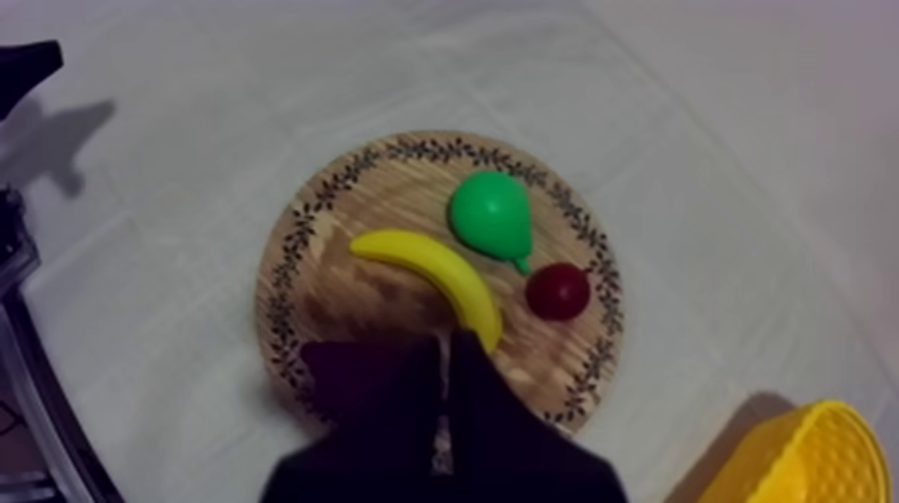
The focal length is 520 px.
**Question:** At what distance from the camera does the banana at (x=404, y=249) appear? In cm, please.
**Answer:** 40.4 cm

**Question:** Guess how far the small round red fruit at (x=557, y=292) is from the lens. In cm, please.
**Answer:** 40.0 cm

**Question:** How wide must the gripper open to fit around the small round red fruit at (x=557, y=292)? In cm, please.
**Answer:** 5.1 cm

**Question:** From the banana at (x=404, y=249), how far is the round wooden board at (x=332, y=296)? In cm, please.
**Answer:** 7.1 cm

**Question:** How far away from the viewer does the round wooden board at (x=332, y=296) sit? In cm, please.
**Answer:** 40.9 cm

